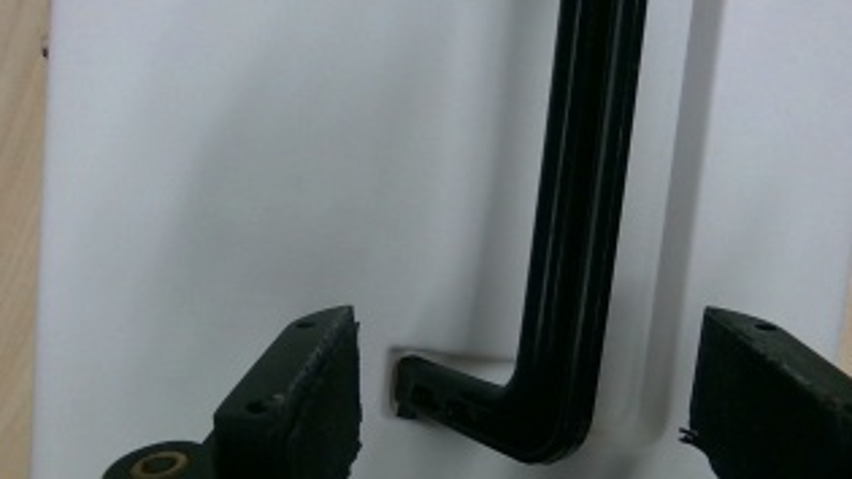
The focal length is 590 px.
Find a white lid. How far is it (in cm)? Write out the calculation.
Position in the image: (242, 161)
Edges: (39, 282), (839, 313)
Size in the image = √((839 − 39)² + (313 − 282)²) = 801 px
True size ≈ 17.8 cm
Distance from the camera = focal length × true size / size in the image = 590 × 17.8 / 801 = 13.1 cm
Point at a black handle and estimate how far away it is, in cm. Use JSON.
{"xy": [572, 255], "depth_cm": 9.4}
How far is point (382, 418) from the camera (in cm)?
13.0
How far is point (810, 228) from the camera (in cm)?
12.5
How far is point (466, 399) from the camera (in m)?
0.109
